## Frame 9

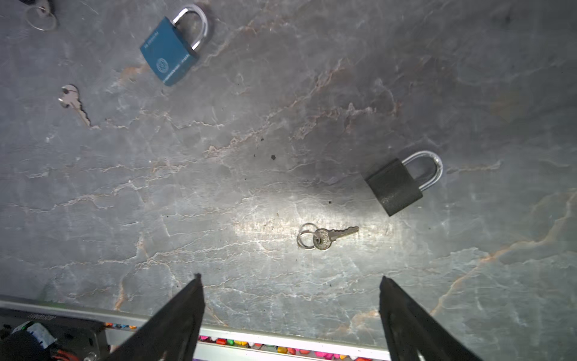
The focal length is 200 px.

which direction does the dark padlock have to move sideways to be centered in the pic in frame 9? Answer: Left.
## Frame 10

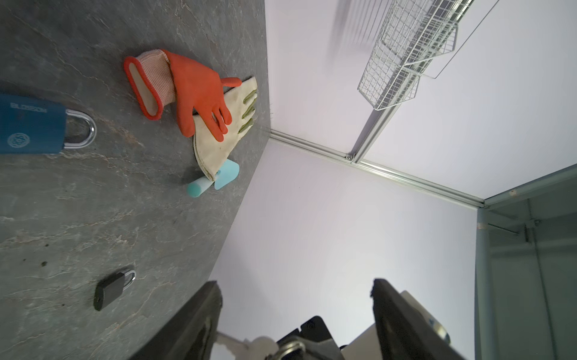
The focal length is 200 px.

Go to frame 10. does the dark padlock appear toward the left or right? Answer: Left.
